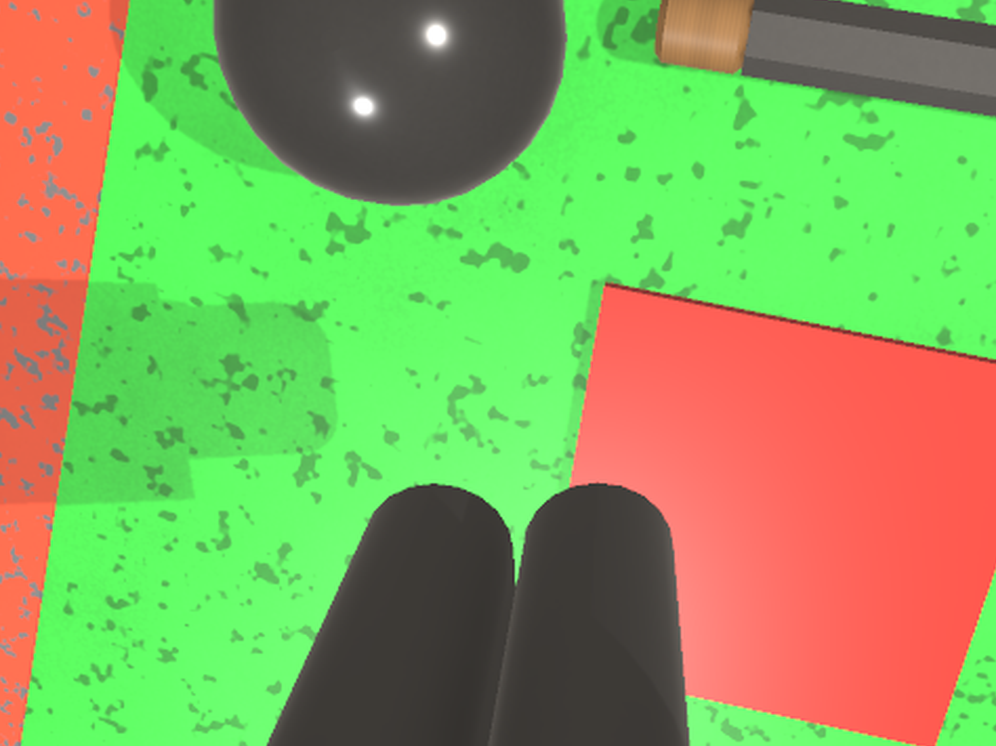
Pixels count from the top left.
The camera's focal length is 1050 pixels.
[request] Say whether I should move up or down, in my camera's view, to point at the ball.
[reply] Up.
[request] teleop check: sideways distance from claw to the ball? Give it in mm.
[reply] Left 13 mm.
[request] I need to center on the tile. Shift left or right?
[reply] Right.
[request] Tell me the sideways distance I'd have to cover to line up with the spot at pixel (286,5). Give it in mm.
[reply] Left 24 mm.
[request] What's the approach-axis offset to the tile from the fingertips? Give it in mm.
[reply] 53 mm.
